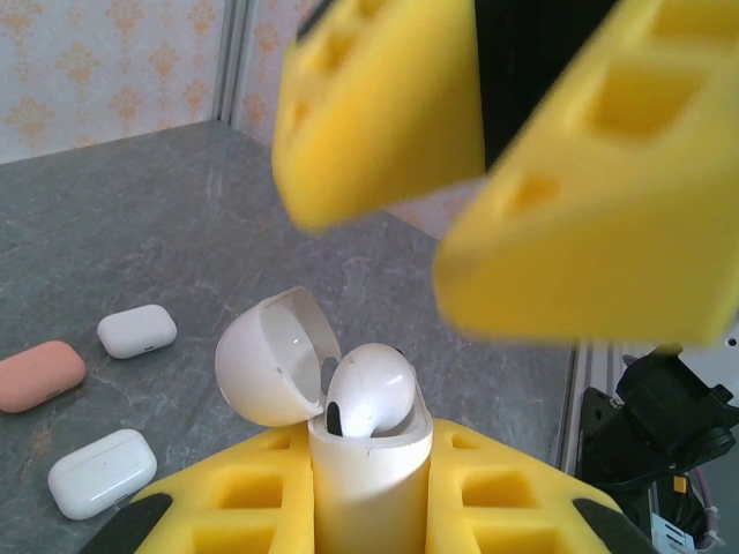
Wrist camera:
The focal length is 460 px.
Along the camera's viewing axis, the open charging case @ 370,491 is 6.9 centimeters out.
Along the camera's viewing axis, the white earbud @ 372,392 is 7.5 centimeters out.
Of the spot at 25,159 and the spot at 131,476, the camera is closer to the spot at 131,476.
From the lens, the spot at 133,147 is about 66.0 centimeters away.
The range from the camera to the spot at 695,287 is 5.1 centimeters.
